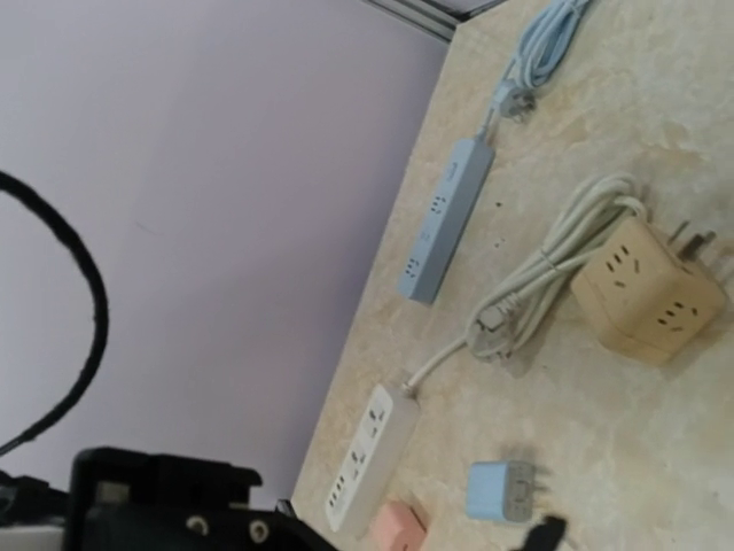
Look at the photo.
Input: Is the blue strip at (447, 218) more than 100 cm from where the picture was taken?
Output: No.
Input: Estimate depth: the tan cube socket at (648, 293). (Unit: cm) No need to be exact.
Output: 28
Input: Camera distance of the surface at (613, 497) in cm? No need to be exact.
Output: 32
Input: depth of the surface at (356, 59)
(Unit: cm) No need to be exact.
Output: 78
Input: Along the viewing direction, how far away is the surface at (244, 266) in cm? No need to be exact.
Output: 76
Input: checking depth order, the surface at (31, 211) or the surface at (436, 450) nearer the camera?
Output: surface at (436, 450)
